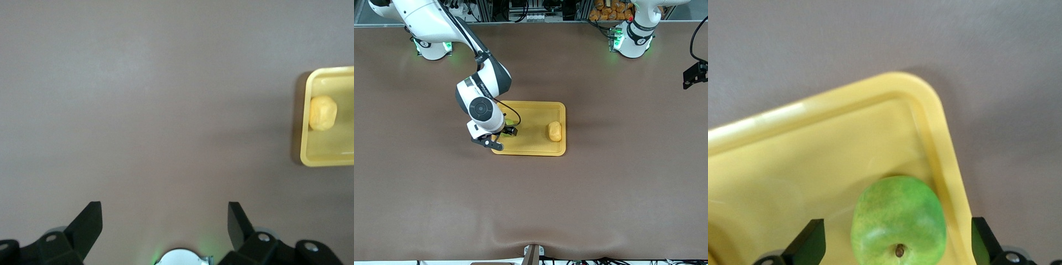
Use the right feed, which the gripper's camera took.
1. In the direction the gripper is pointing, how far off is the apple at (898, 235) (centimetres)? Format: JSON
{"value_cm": 1.3}
